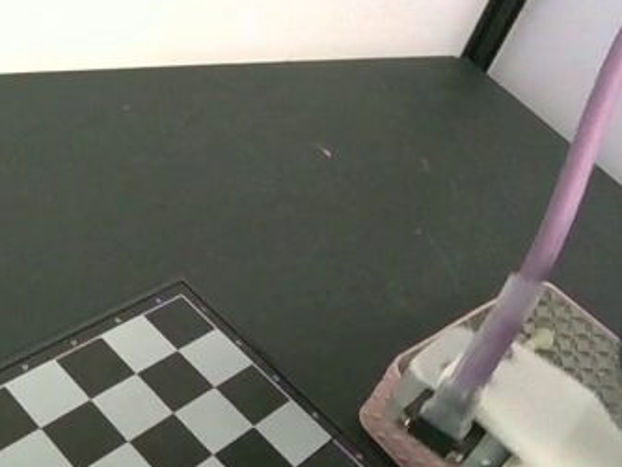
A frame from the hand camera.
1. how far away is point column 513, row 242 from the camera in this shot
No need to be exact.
64 cm
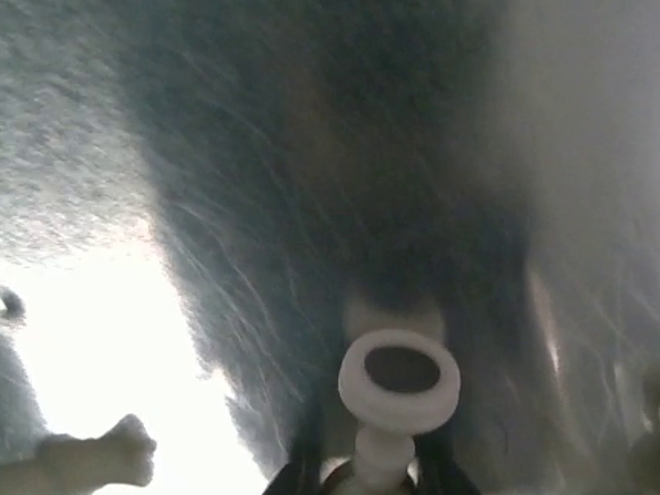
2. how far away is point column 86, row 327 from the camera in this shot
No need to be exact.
9 cm
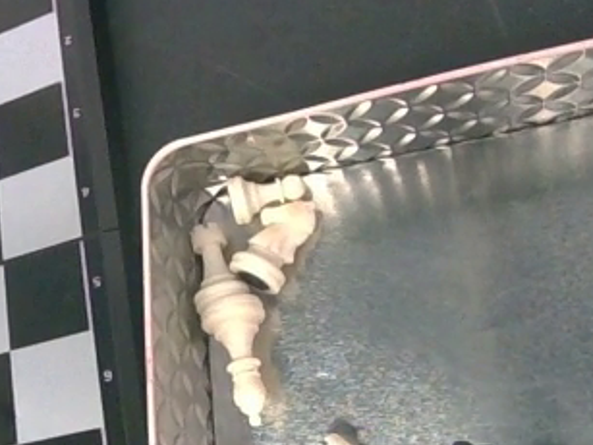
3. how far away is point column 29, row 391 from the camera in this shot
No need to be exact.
24 cm
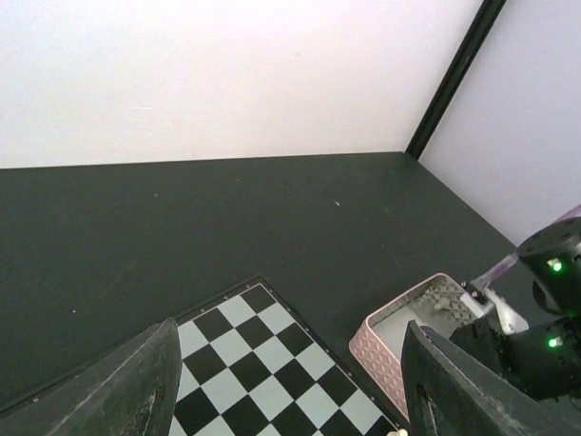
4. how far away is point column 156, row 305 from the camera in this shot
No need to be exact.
41 cm
